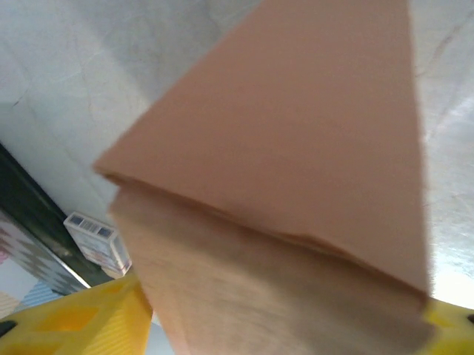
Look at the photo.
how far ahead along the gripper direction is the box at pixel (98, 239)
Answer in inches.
7.3
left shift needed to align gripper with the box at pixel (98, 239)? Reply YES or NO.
YES
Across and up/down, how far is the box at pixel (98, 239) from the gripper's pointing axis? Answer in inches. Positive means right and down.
(-5.9, 5.0)
